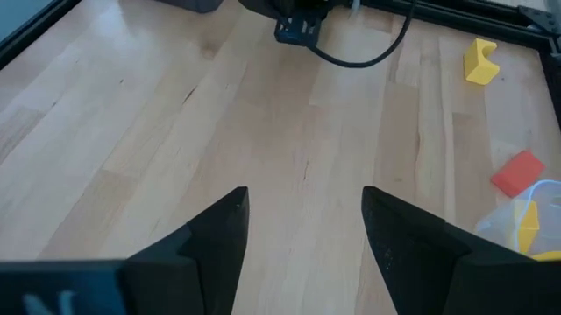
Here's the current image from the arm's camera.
Input: If the camera panned left, would the yellow arch's distance from the centre of the view grow?
Output: yes
Input: In a coordinate system for this image where y increases upward, would the yellow arch get a higher y value than the red block near x=519, y=171?
Output: yes
Input: Splitting the image down the middle, would the right piece hold less or more of the yellow arch than the left piece?
Output: more
